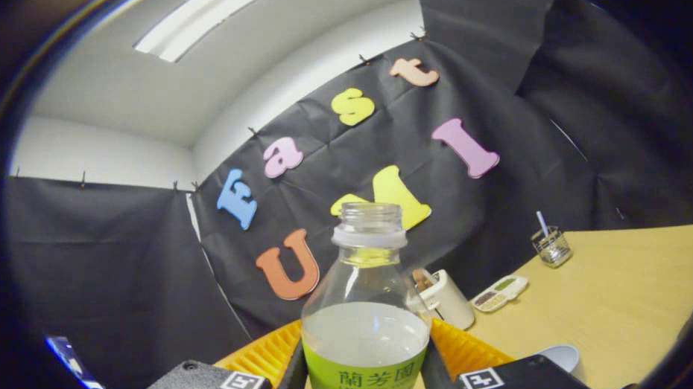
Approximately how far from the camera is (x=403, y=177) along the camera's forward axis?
93.2 cm

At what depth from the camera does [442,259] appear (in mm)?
770

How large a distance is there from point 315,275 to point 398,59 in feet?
4.466

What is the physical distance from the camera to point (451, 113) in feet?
3.019

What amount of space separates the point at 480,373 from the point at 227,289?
1265 mm

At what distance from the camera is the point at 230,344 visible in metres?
0.781

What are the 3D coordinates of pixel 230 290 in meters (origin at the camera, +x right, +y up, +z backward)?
(-0.601, -0.533, -1.019)

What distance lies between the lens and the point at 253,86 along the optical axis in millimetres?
1487

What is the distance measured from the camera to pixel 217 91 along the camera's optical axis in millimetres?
1408

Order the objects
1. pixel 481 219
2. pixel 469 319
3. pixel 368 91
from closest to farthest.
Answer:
pixel 469 319 < pixel 481 219 < pixel 368 91

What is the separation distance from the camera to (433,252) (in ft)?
2.604

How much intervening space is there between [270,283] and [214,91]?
153.2 centimetres

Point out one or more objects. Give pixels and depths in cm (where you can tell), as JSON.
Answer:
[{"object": "white mug-like holder", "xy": [448, 297], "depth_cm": 47.7}, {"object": "light cup", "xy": [563, 356]}, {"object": "tilted counter", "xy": [627, 297]}, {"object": "small flat white tray", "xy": [500, 293], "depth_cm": 49.9}, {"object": "small glass", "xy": [552, 246]}, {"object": "ribbed orange coaster", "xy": [269, 352], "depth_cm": 8.4}]

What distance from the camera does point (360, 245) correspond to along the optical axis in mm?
96

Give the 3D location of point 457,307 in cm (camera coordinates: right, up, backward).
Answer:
(25.9, -30.2, -46.2)

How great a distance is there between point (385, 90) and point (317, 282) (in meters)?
1.081

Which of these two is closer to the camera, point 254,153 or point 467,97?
point 467,97

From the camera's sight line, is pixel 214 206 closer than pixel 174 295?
No
